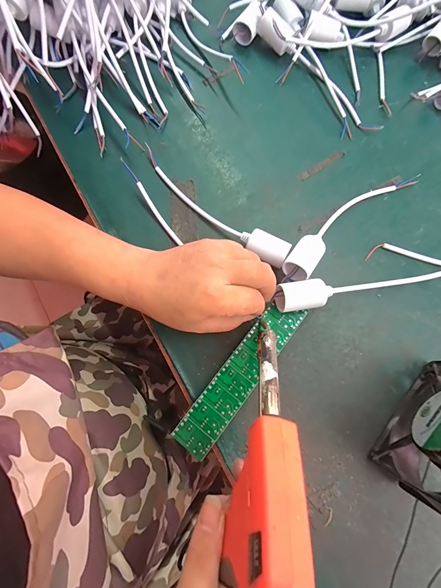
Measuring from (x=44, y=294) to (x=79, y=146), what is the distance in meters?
0.793

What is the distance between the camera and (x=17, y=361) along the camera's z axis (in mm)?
197

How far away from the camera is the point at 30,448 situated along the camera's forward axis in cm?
16.0

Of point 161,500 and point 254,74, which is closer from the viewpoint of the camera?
point 161,500

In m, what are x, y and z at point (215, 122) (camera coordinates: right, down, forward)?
(-0.006, -0.214, 0.348)

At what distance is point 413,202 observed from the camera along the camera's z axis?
33.4 cm

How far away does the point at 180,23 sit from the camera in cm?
38.0

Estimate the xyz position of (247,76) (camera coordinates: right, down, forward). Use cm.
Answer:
(3.5, -28.8, 36.8)

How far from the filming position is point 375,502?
26.1 cm

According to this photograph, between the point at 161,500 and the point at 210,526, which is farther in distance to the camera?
the point at 161,500

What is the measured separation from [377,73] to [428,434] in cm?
44.1

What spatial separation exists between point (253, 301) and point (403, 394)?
0.192m

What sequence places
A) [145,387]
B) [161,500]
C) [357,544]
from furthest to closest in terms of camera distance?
[145,387]
[161,500]
[357,544]

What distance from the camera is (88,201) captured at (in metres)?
0.323

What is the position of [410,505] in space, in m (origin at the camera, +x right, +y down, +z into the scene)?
(0.174, 0.194, 0.256)

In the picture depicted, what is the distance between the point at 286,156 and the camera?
0.343 meters

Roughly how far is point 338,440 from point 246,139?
35.3 centimetres

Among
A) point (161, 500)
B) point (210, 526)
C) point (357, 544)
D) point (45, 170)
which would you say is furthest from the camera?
point (45, 170)

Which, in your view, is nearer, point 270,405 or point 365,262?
point 270,405

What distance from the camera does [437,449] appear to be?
206mm

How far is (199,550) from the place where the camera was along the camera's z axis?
0.179 m

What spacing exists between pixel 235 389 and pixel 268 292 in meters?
0.097

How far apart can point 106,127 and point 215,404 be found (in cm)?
34.3
